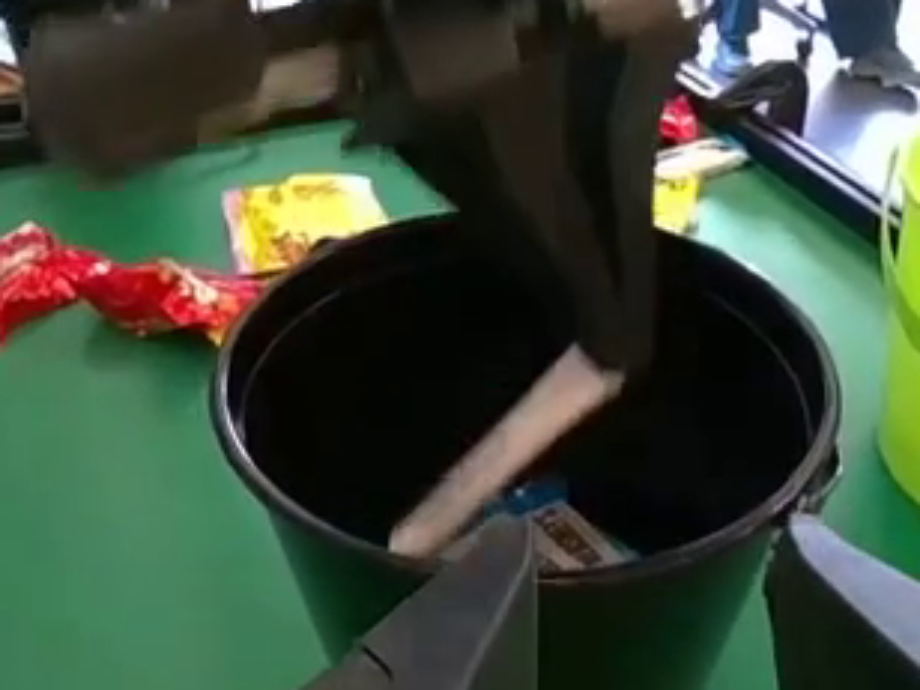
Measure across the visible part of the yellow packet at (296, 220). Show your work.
Physical size ≈ 7.8 cm
Endpoints: (230, 236), (379, 202)
Size in pixels = √((379 - 230)² + (236 - 202)²) = 153 px
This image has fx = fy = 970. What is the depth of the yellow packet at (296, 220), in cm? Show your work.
Depth = focal length · physical size / size in pixels = 970 · 7.8 / 153 = 49.5 cm
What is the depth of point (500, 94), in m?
0.180
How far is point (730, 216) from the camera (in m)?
0.535
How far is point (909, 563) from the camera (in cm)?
33.8
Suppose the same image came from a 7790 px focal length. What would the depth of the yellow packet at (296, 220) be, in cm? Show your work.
Depth = focal length · physical size / size in pixels = 7790 · 7.8 / 153 = 397.1 cm
